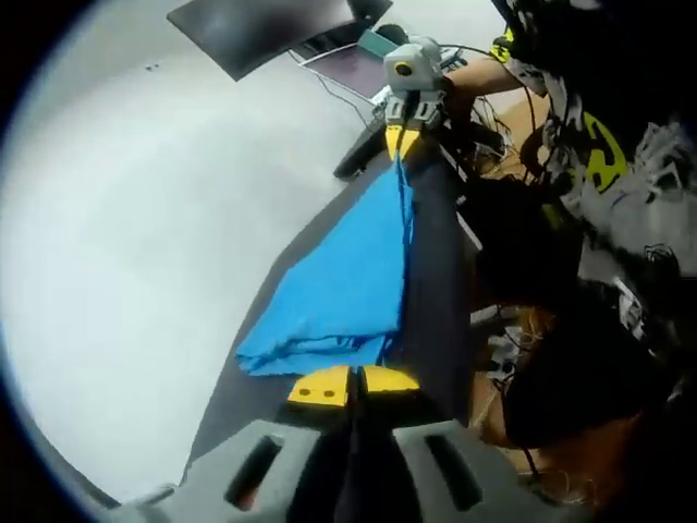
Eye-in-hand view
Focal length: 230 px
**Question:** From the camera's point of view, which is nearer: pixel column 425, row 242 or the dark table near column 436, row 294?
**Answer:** The dark table near column 436, row 294

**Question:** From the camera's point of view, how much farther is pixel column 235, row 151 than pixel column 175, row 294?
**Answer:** Approximately 0.353 m

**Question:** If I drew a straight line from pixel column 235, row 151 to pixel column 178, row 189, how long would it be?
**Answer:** Approximately 0.365 m

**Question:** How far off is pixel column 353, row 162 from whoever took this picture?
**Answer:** Approximately 1.291 m

